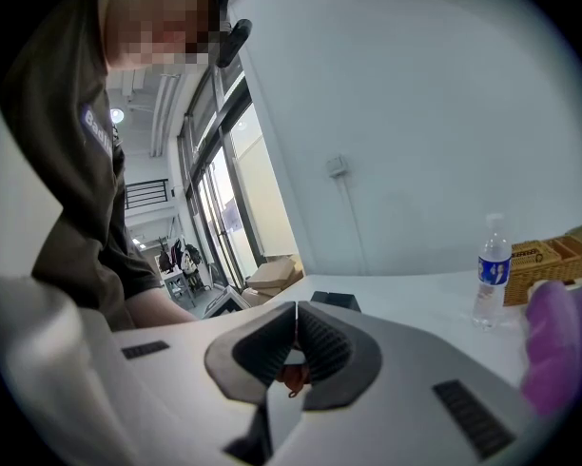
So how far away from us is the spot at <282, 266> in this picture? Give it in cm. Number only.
81.3
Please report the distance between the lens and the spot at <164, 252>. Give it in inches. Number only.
110.2
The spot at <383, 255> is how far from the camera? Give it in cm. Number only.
56.6
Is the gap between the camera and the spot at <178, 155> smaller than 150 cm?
No
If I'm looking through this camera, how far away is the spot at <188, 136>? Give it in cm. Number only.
238.7
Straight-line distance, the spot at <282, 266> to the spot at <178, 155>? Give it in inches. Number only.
162.5
